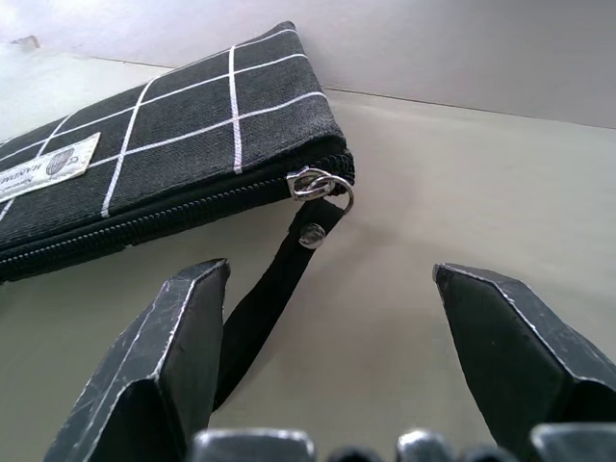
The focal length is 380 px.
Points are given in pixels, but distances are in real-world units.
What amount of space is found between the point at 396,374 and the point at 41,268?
116 mm

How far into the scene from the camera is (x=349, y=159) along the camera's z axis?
0.365ft

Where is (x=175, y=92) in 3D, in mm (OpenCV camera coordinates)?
(-54, -59, 161)

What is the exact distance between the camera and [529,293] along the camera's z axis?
7.3 cm

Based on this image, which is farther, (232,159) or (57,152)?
(57,152)

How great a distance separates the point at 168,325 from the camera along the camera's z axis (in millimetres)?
65

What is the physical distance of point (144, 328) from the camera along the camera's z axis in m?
0.07

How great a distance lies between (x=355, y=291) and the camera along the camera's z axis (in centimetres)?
11.1

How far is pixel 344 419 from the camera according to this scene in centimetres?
9.2

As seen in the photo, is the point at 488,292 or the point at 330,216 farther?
the point at 330,216

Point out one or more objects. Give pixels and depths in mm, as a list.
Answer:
- black zipper pull strap (274,290): 118 mm

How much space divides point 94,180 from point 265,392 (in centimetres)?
9.3

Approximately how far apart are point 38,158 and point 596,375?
19.6 cm

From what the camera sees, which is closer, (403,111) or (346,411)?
(346,411)

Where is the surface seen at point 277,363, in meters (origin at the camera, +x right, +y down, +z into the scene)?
(-0.007, 0.038, 0.107)

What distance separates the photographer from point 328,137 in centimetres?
10.7

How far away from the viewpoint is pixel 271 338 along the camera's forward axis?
0.11m

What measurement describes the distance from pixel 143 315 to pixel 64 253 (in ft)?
0.23
